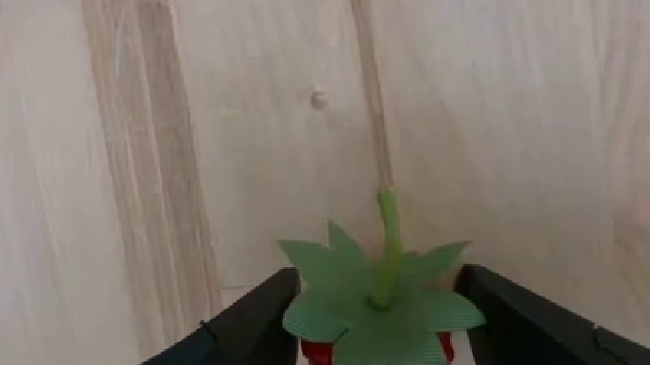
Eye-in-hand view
depth to the green leaf cap at x=380, y=305 ... 9.9 cm
straight-line distance the red strawberry at x=370, y=334 to the green leaf cap at x=380, y=305 ... 0.7 cm
estimated depth of the red strawberry at x=370, y=334 ... 9.5 cm
the point at x=76, y=309 distance from lens ... 11.8 cm
the point at x=288, y=313 z-depth ... 8.5 cm
depth of the point at x=17, y=75 ... 11.3 cm
the point at x=459, y=223 camera range ... 10.3 cm
range to the point at x=577, y=177 ... 9.9 cm
